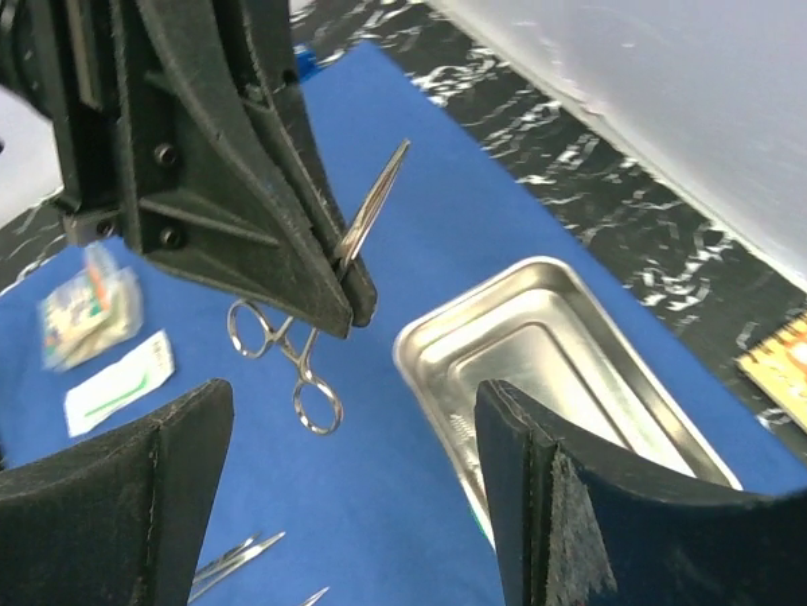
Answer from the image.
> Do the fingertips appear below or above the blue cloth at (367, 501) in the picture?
above
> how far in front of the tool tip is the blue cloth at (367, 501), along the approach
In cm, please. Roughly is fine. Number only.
9
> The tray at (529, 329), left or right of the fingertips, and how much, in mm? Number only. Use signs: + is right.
140
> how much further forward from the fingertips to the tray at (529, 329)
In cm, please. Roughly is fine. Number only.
21
